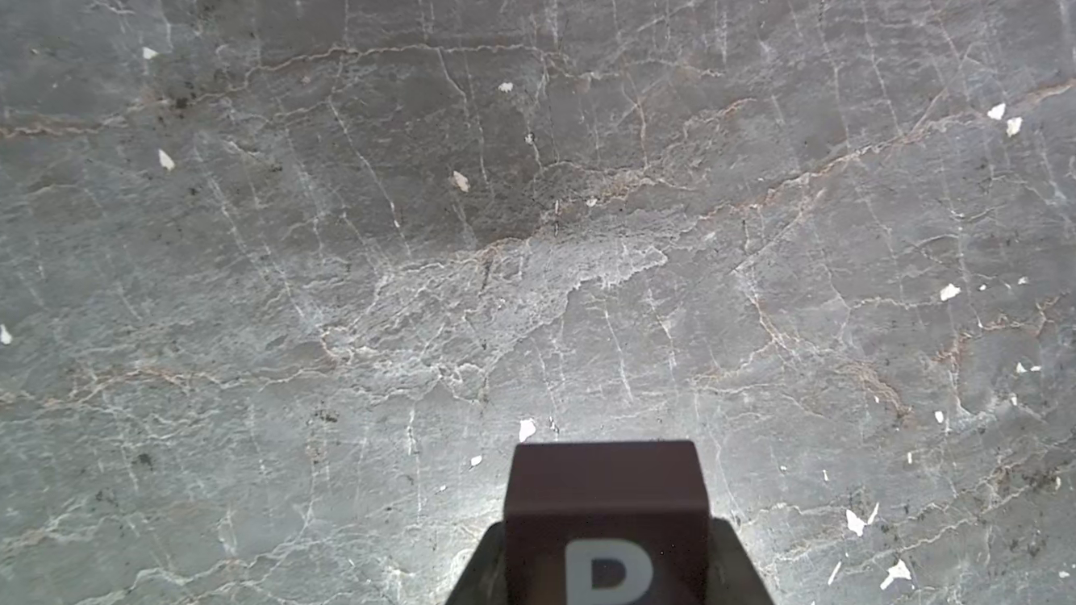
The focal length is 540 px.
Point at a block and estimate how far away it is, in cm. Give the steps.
Position in the image: (603, 504)
Edges: (505, 554), (706, 549)
Span in the image = √((706 - 505)² + (554 - 549)²) = 201 px
Real span ≈ 2.9 cm
Distance = focal length · real span / span in the image = 540 · 2.9 / 201 = 7.8 cm
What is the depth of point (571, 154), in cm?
14.9
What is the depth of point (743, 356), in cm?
16.3
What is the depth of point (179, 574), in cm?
14.8
